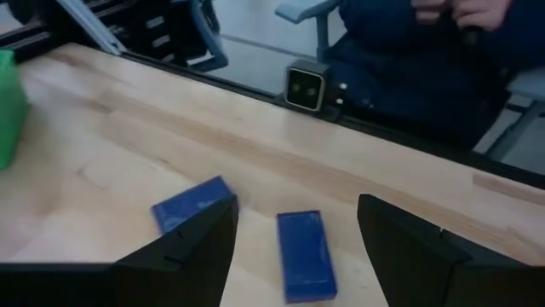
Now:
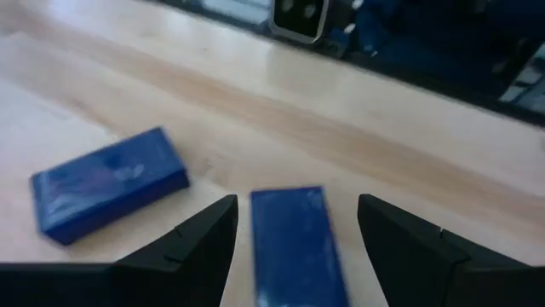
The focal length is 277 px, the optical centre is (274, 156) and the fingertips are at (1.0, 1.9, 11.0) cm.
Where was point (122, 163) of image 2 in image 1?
[200, 198]
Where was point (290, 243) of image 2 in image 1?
[300, 244]
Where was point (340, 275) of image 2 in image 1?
[330, 264]
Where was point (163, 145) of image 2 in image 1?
[222, 186]
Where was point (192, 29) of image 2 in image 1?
[229, 102]
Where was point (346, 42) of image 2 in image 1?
[338, 110]
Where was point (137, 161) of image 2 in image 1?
[208, 197]
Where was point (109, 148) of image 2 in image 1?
[191, 190]
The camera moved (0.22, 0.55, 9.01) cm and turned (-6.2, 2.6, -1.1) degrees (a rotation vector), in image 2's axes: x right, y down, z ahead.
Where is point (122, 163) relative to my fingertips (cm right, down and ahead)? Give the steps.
Match in image 1: (200, 198)
Lens distortion: small
With the camera's turn undone = (200, 198) rotated by (6.2, -2.6, 1.1) degrees = (187, 167)
Disparity in x = 187 - 122 = 65 px
Pixels from centre = 187 - 274 = -87 px
Depth = (focal length · move right - pixels from centre · move ahead) / disparity = (277 · 0.22 - (-87) · 9.01) / 65 = (60.94 - (-783.87)) / 65 = 844.81 / 65 = 13.0 cm
Right of the camera = (x - centre x) · depth / focal length = (122 - 274) · 13.0 / 277 = -7.1 cm
Down from the camera = (y - centre y) · depth / focal length = (163 - 156) · 13.0 / 277 = 0.3 cm
From the fingertips = (right, down, depth) - fingertips = (-7.1, 0.3, 13.0) - (1.0, 1.9, 11.0) = (-8.1, -1.6, 2.0) cm
Between the fingers? no
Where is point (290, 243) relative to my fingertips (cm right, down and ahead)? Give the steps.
Match in image 1: (300, 244)
Lens distortion: small
With the camera's turn undone = (300, 244) rotated by (6.2, -2.6, 1.1) degrees = (285, 212)
Disparity in y = 212 - 243 = -31 px
Pixels from centre = 212 - 156 = 56 px
Depth = (focal length · move down - pixels from centre · move ahead) / disparity = (277 · 0.55 - 56 · 9.01) / (-31) = (152.35 - 504.56) / (-31) = -352.21 / (-31) = 11.4 cm
Right of the camera = (x - centre x) · depth / focal length = (290 - 274) · 11.4 / 277 = 0.7 cm
Down from the camera = (y - centre y) · depth / focal length = (243 - 156) · 11.4 / 277 = 3.6 cm
From the fingertips = (right, down, depth) - fingertips = (0.7, 3.6, 11.4) - (1.0, 1.9, 11.0) = (-0.3, 1.7, 0.4) cm
Between the fingers? maybe
